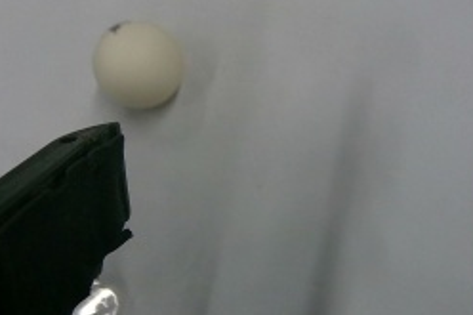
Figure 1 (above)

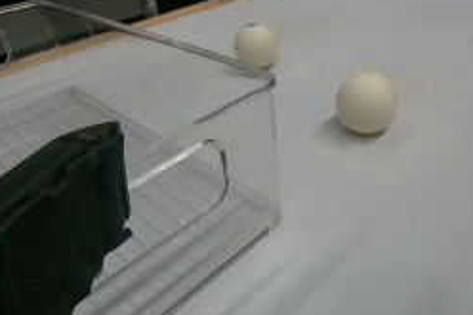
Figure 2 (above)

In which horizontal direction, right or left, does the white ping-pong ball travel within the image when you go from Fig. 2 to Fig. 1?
Left

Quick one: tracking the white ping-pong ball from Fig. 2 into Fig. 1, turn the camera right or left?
Left

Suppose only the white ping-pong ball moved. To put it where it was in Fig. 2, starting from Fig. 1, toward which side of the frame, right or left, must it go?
Right

